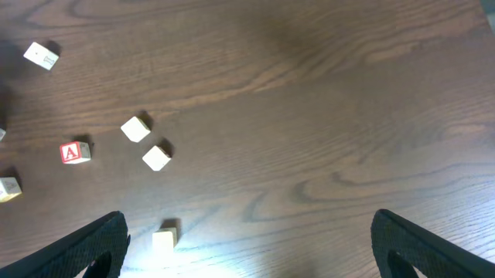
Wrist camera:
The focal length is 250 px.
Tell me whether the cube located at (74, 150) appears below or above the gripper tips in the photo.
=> In the photo, the cube located at (74, 150) is above the gripper tips.
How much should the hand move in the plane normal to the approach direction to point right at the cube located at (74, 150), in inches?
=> The alignment correction needed for the cube located at (74, 150) in the tool frame is 11.1 in to the left and 4.7 in down.
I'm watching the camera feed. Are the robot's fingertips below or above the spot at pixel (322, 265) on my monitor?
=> The robot's fingertips appear above the spot at pixel (322, 265) in the picture.
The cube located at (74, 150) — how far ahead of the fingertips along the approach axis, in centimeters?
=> Estimated 29.0 cm.
